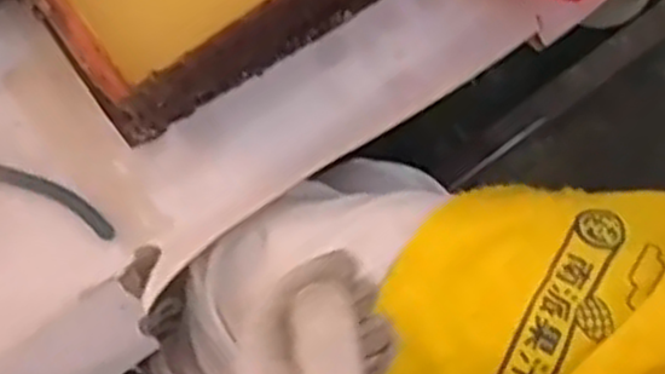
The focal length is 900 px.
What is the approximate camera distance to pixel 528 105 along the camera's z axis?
124.9 cm

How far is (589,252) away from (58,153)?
0.327 m

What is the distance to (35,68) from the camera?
60.3 centimetres

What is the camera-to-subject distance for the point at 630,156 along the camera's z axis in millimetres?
1331

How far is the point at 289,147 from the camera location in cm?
57.2

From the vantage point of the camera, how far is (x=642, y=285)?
1.533ft

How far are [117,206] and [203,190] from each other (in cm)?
5.1

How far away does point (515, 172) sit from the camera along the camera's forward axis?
52.61 inches

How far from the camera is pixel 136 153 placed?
22.67 inches

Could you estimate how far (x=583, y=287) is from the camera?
1.543 ft

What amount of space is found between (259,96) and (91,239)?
0.130 meters

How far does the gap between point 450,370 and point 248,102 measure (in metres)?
0.215

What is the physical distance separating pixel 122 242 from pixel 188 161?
6.0 centimetres

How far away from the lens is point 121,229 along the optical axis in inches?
22.35

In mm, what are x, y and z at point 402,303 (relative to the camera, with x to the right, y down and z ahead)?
(37, 60, 477)

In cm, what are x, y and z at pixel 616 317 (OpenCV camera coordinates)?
(14.8, 6.9, 46.2)

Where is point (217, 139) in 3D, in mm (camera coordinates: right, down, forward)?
(-70, -30, 577)

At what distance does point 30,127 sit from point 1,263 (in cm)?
8.3
